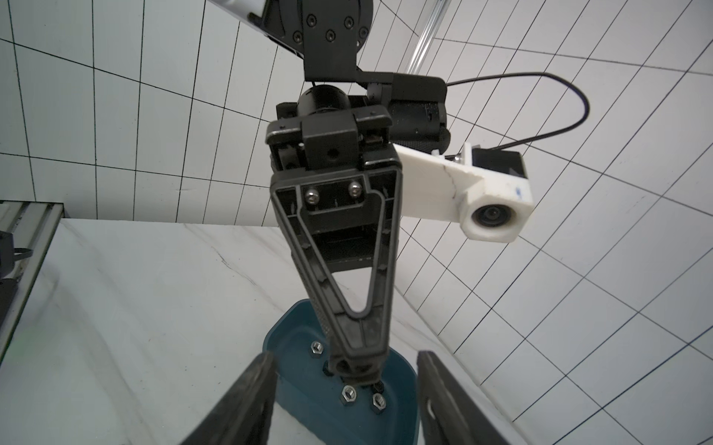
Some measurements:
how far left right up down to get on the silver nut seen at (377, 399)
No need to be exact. right: 5 cm, down: 35 cm
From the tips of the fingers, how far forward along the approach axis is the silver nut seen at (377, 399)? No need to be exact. around 19 cm
